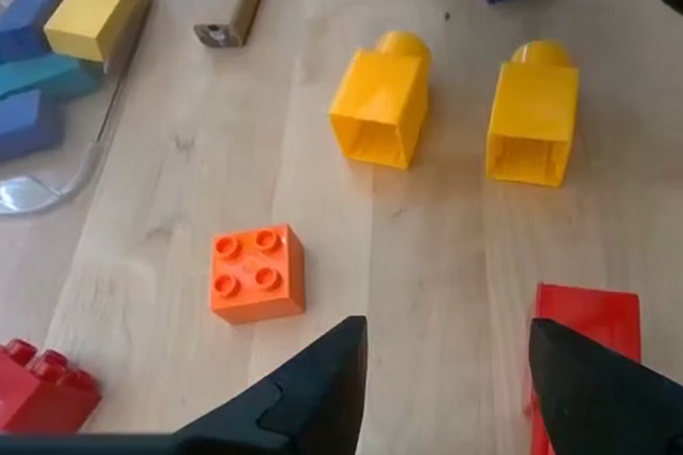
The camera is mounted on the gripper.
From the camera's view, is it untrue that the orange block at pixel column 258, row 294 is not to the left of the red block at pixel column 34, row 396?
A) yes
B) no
B) no
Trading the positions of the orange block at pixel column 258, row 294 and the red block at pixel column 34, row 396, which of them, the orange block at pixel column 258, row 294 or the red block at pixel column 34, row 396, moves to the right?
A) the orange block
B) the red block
B) the red block
